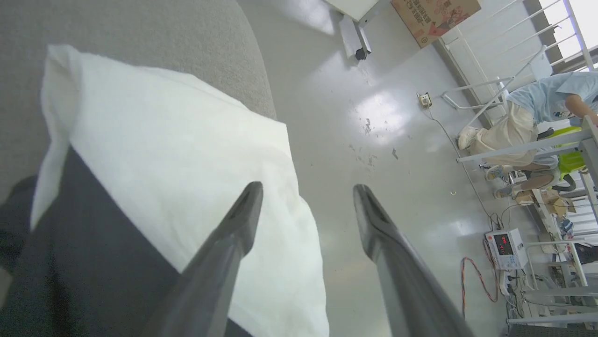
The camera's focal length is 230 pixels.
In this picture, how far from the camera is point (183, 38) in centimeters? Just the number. 20.8
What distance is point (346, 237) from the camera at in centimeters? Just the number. 75.5
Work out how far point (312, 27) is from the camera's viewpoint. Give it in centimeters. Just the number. 105.1
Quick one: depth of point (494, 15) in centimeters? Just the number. 193.5
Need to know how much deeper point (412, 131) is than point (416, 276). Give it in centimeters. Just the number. 124.7
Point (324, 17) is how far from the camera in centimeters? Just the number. 114.7
